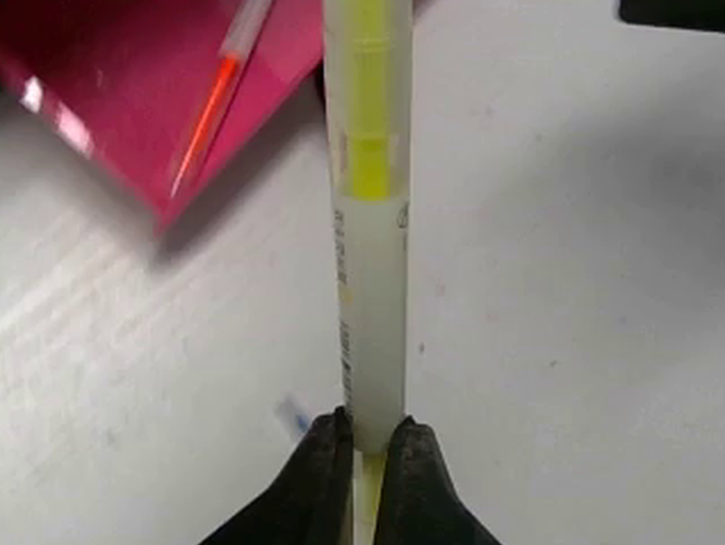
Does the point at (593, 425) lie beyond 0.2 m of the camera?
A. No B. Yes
B. Yes
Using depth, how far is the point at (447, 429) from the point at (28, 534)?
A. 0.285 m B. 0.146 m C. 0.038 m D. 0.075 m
B. 0.146 m
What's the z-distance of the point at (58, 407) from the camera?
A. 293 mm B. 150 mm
A. 293 mm
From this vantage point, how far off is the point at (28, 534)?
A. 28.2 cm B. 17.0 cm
A. 28.2 cm
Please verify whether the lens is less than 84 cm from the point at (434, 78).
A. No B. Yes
B. Yes
